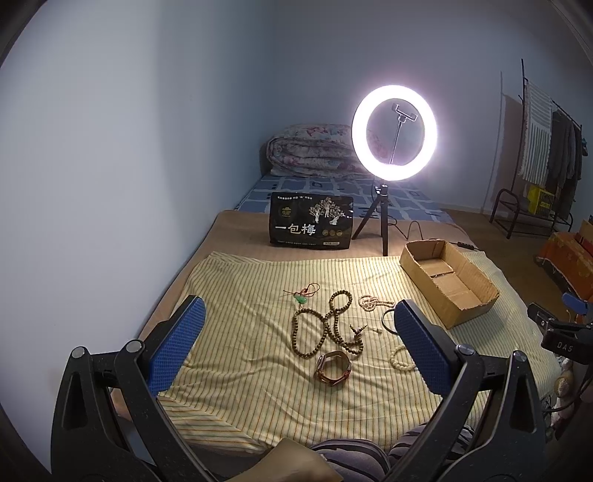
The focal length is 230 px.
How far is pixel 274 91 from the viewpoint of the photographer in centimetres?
154.5

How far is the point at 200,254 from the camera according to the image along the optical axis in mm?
610

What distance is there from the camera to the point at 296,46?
1348mm

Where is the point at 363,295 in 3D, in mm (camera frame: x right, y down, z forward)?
(151, 138, 491)

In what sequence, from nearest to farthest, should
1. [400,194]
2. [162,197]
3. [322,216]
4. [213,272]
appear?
[162,197]
[213,272]
[322,216]
[400,194]

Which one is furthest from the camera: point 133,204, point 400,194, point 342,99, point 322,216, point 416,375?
point 342,99

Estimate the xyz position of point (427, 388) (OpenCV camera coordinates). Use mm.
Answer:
(221, 261, 276)

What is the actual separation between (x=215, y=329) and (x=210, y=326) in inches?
0.49

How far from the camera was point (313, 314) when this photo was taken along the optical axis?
445 mm

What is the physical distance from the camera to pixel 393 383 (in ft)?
0.976

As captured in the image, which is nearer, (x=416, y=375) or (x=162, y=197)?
(x=416, y=375)

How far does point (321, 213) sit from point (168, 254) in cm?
42.8

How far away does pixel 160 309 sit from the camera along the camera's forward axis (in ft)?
1.367

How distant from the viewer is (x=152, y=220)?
0.435 meters

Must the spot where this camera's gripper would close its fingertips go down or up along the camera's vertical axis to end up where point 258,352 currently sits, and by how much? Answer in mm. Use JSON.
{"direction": "down", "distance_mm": 172}

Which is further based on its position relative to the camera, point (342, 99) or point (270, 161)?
point (342, 99)

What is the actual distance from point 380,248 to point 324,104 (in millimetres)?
1402

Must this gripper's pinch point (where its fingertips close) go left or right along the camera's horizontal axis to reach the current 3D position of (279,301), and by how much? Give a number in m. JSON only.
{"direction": "left", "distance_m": 0.038}

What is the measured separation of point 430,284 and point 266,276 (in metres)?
0.383

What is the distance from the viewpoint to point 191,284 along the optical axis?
490 millimetres

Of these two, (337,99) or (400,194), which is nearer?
(400,194)

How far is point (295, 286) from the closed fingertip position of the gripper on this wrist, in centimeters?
39.7

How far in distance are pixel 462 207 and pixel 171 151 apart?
95.97 inches

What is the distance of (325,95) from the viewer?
1548 mm

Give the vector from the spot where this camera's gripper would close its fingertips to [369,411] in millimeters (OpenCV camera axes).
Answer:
(111, 236, 127)

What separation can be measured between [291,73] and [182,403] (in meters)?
1.973

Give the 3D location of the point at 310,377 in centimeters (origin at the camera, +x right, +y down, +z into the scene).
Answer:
(2.1, 23.3, 32.1)
